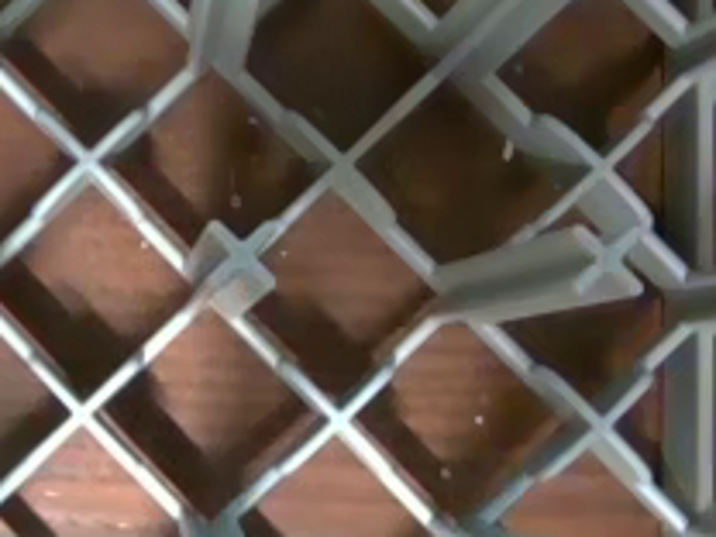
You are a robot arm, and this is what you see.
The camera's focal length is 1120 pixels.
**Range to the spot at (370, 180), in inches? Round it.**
Around 10 inches

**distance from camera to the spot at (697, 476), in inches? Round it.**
Around 10 inches

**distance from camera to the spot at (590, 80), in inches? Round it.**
Around 11 inches

